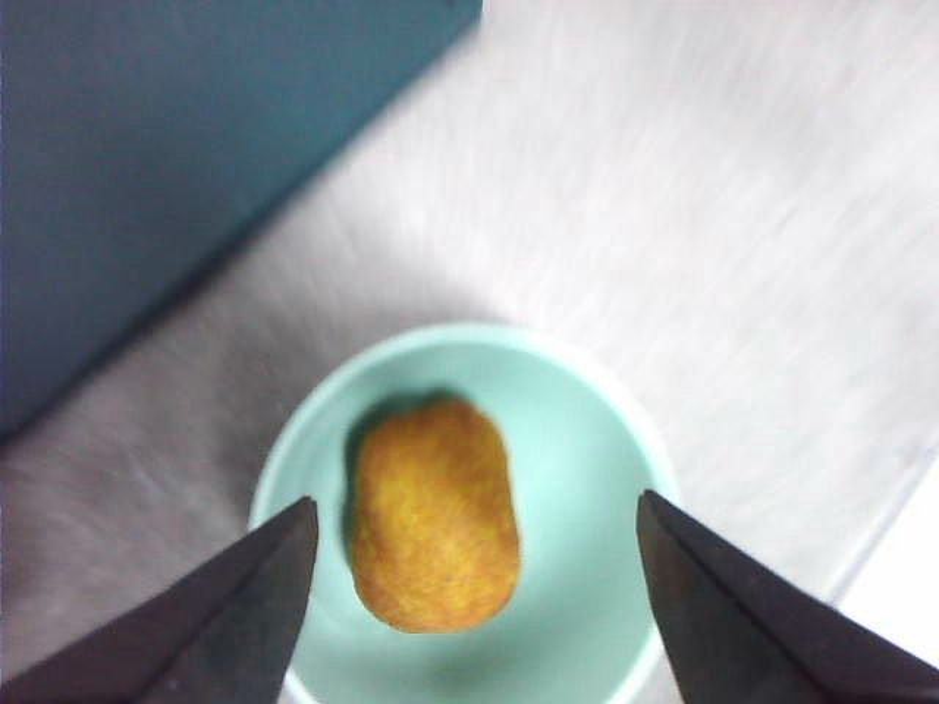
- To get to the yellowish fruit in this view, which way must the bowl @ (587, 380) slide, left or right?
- Left
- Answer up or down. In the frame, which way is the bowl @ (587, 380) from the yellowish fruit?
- Up
